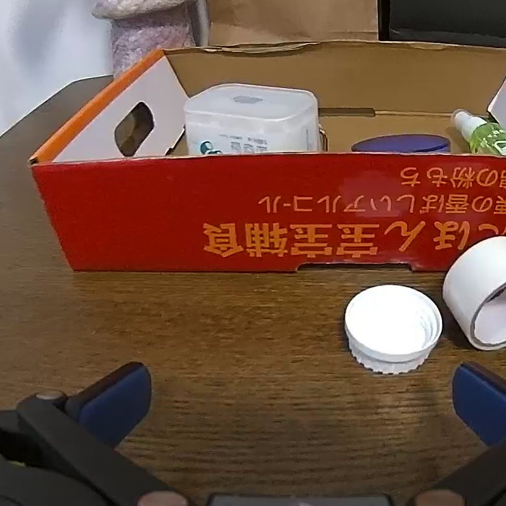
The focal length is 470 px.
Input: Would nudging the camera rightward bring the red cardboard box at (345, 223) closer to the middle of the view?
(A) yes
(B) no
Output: A
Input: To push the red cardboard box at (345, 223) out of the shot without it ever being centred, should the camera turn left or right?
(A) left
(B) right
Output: A
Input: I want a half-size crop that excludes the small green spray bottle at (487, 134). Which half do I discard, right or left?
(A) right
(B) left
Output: A
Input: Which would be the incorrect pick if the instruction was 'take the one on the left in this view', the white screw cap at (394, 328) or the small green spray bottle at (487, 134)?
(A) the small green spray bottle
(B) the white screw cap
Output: A
